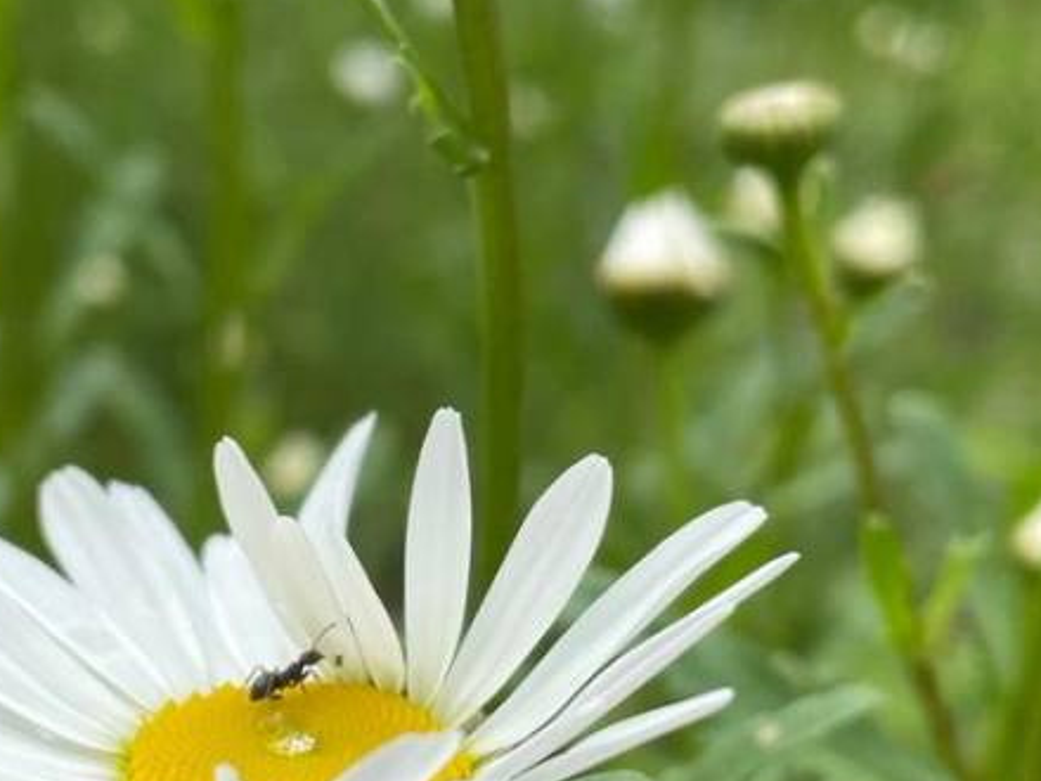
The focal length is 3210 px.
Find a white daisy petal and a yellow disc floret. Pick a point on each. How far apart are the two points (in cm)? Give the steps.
White daisy petal: pixel (436, 557), depth ≈ 15.0 cm
Yellow disc floret: pixel (266, 749), depth ≈ 14.9 cm
Difference in the image plane ≈ 1.2 cm
Depth difference = 15.0 − 14.9 = 0.1 cm
Total distance = √(difference in the image plane² + depth difference²) = √(1.2² + 0.1²) = 1.2 cm
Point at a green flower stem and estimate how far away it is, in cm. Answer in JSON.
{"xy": [876, 505], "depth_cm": 19.8}
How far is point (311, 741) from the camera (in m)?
0.151
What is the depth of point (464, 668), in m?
0.152
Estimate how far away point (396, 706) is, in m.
0.154
